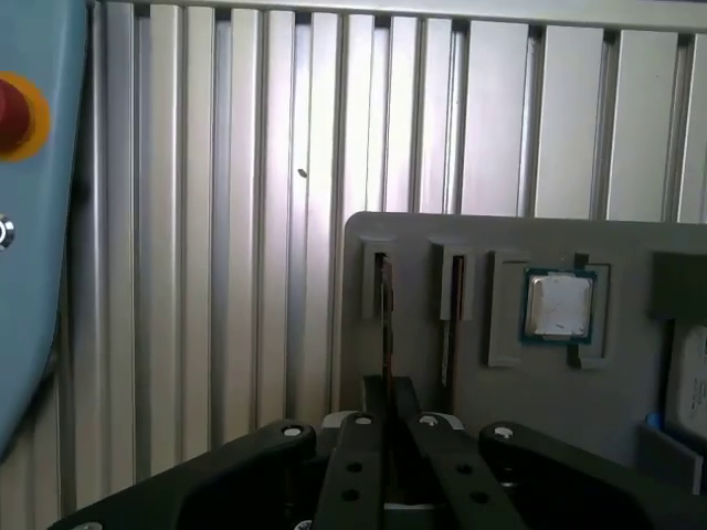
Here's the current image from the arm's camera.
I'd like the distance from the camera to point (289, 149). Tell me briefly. It's roughly 22.0 cm from the lens.
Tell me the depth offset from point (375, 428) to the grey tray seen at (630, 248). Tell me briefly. Estimated 10.6 cm.
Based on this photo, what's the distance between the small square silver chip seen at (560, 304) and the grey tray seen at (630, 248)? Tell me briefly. They're about 5.0 cm apart.
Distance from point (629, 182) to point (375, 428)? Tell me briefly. Approximately 19.8 cm.
